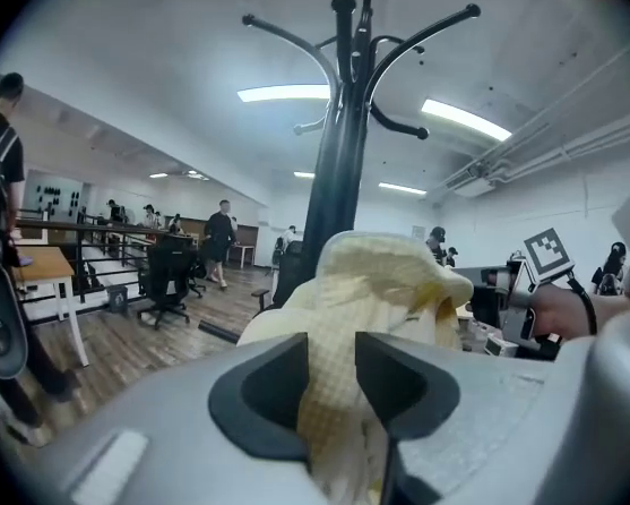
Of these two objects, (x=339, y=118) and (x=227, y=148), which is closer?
(x=339, y=118)

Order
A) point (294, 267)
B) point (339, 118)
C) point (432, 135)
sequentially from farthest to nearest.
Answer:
1. point (432, 135)
2. point (294, 267)
3. point (339, 118)

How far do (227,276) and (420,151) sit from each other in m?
5.059

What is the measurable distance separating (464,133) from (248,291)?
4721mm

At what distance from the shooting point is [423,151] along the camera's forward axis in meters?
2.678

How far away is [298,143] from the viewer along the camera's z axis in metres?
3.339

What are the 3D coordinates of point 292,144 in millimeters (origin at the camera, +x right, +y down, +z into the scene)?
(-534, -2396, 3402)

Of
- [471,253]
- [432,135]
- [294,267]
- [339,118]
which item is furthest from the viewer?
[471,253]

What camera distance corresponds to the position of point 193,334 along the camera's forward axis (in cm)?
151.5

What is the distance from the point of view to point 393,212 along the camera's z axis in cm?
466.7

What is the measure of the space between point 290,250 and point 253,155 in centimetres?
347.9

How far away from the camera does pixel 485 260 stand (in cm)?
244.9

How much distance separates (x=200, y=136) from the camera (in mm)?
2305

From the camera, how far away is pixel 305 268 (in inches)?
7.39

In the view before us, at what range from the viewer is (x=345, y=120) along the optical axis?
0.170 meters

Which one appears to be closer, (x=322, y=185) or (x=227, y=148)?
(x=322, y=185)

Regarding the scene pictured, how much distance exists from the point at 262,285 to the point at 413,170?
4471mm

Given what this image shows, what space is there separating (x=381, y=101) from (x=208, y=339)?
3835 mm

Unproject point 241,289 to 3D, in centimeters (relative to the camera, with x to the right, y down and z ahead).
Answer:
(-145.9, 72.8, 323.2)

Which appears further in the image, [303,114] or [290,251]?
[303,114]

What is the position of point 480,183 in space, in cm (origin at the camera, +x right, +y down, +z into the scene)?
(312.4, -131.5, 226.5)

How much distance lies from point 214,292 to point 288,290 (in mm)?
1872

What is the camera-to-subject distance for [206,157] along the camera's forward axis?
2.579 metres
